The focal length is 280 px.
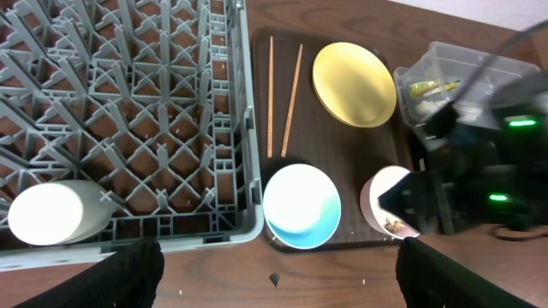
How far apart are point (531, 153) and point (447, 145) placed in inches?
3.37

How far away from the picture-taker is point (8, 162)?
0.301 metres

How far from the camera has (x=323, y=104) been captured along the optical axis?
1.686 feet

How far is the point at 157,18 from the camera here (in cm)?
44.7

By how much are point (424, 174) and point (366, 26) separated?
0.461m

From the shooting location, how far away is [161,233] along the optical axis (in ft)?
1.173

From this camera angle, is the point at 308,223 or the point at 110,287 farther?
the point at 308,223

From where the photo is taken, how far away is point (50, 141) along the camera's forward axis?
0.348 metres

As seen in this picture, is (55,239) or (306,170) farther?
(306,170)

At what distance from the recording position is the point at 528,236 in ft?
1.941

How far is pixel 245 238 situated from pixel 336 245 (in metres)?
0.194

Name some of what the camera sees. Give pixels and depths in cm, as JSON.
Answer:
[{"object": "small white cup", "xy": [56, 212], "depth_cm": 25.6}]

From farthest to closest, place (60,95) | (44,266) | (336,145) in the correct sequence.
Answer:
1. (336,145)
2. (60,95)
3. (44,266)

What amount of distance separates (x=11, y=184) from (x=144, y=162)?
0.477ft

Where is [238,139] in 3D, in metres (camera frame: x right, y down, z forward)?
(-0.056, -0.022, 0.411)

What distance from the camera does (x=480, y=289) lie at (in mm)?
61

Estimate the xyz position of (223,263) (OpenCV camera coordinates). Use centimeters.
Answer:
(-7.4, 15.1, 38.5)

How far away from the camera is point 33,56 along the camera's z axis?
372 mm
